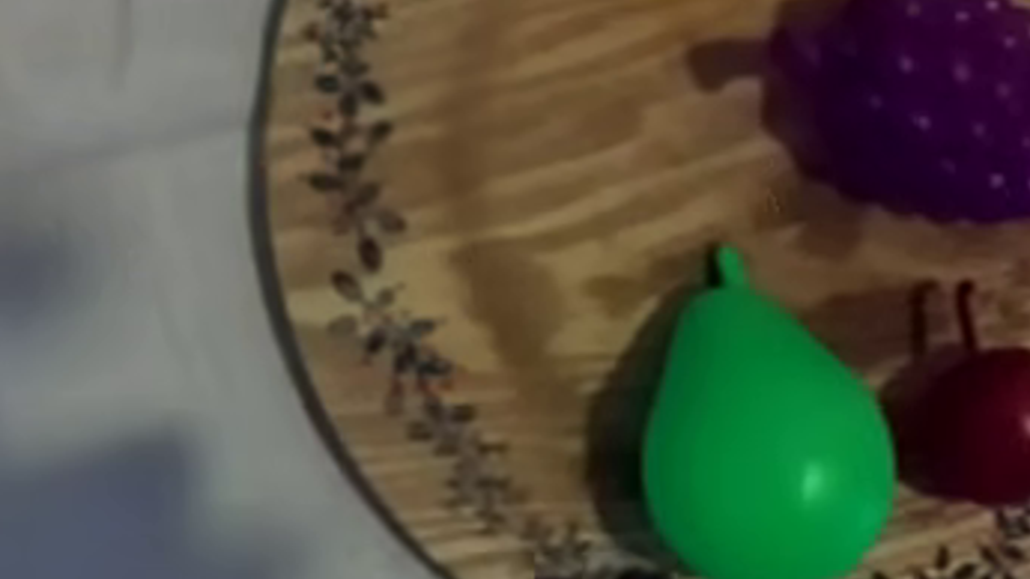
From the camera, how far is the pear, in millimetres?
303
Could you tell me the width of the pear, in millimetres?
76
